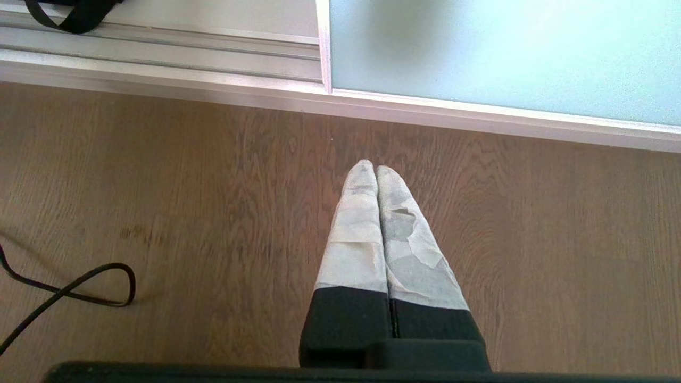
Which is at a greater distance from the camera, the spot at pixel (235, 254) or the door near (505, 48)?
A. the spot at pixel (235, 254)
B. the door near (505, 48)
A
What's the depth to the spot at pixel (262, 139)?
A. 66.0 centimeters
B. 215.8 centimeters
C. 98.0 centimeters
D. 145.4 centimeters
A
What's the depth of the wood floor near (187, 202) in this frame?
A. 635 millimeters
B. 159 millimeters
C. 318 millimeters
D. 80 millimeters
A
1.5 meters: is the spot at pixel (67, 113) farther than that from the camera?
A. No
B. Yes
A
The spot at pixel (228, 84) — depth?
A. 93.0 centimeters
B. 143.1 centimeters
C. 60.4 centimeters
C
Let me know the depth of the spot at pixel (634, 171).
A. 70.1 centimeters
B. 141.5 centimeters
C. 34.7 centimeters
A
